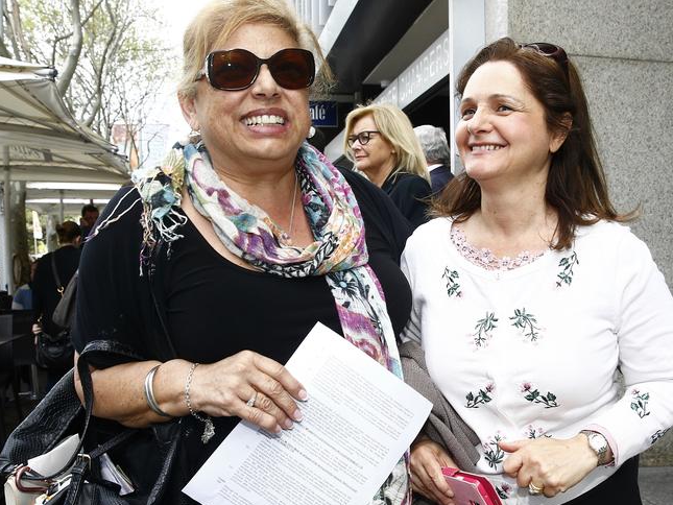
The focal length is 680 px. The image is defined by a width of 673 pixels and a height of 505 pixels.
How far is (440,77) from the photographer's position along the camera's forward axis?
22.2ft

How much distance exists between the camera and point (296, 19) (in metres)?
1.95

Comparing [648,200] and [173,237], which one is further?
[648,200]

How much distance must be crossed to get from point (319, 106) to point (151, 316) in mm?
10899

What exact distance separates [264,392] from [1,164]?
9949 millimetres

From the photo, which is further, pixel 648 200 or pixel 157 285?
pixel 648 200

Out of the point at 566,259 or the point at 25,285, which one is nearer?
the point at 566,259

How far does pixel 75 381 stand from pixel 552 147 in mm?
1490

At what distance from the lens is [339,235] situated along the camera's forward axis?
186cm

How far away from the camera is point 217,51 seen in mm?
1762

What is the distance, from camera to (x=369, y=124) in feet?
16.1

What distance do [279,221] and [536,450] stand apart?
2.97 ft

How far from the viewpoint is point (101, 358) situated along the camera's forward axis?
1.69 metres

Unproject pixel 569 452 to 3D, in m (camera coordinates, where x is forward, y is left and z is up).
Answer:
(1.65, -0.56, -0.48)

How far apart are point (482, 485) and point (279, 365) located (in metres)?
0.59

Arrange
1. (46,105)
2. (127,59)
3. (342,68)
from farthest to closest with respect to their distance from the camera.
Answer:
(127,59) > (342,68) > (46,105)

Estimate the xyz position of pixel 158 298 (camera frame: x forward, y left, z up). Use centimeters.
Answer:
(167, 44, -11)

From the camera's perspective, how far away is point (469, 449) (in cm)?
186

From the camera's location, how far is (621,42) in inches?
174

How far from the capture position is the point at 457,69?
17.0ft

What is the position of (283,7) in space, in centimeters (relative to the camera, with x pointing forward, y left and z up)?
(190, 15, 68)

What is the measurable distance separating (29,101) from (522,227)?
5129 mm

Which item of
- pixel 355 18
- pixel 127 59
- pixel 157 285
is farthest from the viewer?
pixel 127 59
